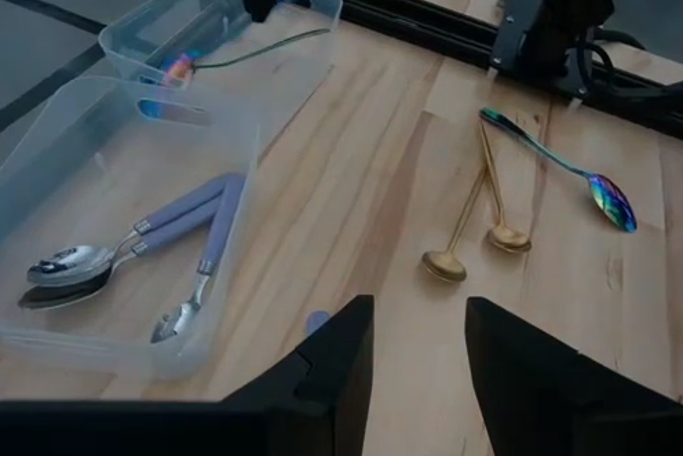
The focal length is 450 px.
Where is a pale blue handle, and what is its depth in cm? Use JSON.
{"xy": [232, 196], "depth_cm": 36.5}
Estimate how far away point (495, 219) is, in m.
0.420
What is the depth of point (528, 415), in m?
0.073
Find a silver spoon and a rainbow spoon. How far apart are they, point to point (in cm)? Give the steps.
Silver spoon: pixel (176, 320), depth ~ 29.2 cm
Rainbow spoon: pixel (610, 199), depth ~ 44.3 cm
Offset in the image plane ~ 37.4 cm
Depth offset = 44.3 - 29.2 = 15.1 cm
Total distance = sqrt(offset in the image plane**2 + depth offset**2) = sqrt(37.4**2 + 15.1**2) = 40.3 cm
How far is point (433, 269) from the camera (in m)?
0.364
